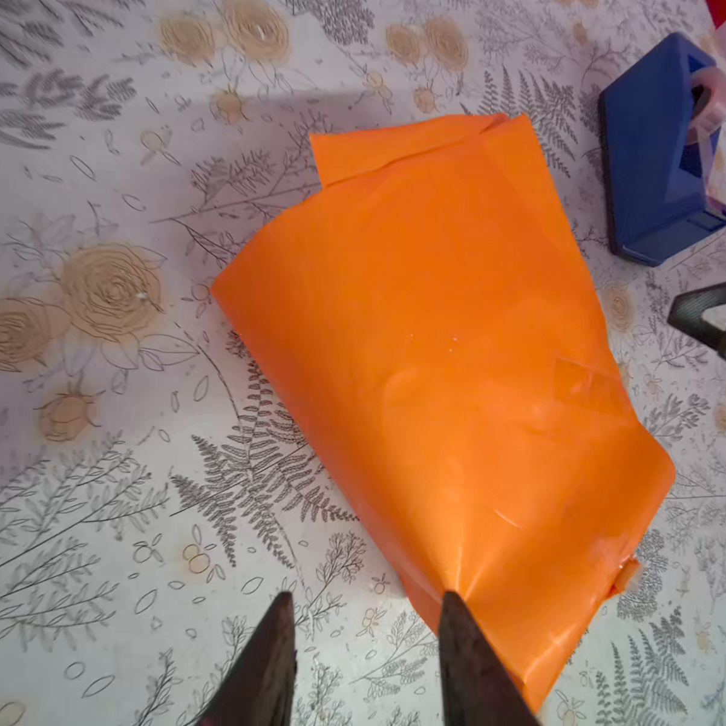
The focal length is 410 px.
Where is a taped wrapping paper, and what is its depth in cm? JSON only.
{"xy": [408, 300], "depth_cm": 15.0}
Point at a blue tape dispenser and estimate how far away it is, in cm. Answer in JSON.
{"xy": [667, 104], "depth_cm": 31.4}
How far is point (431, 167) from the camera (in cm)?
16.6
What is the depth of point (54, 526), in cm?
16.2
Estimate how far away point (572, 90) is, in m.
0.35
